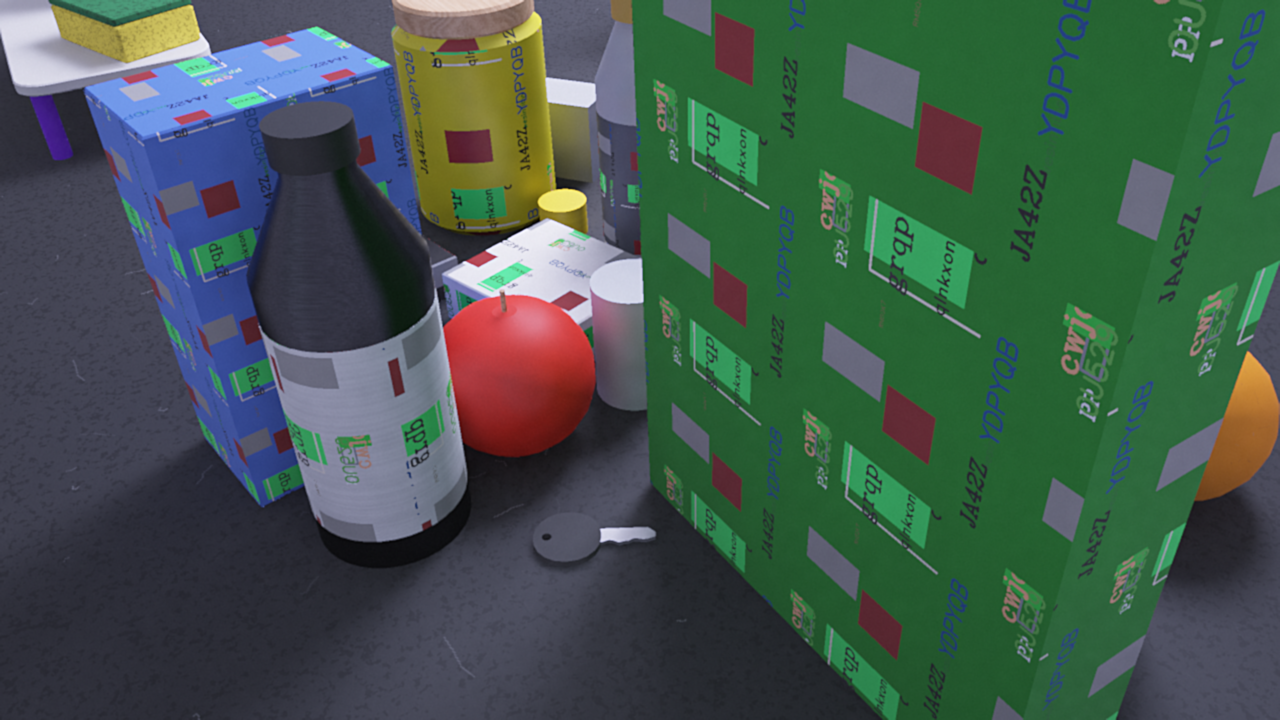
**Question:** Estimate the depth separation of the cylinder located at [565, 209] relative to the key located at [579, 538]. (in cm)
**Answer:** 19.3

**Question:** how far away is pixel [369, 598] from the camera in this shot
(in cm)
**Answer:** 41.7

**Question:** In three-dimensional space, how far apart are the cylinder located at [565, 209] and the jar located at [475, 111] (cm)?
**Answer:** 7.6

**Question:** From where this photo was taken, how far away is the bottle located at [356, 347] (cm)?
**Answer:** 36.9

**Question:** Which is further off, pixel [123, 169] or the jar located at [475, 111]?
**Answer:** jar located at [475, 111]

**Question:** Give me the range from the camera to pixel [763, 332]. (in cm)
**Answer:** 34.5

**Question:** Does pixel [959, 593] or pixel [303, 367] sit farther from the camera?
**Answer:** pixel [303, 367]

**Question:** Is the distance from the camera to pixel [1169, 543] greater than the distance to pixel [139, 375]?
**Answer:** no

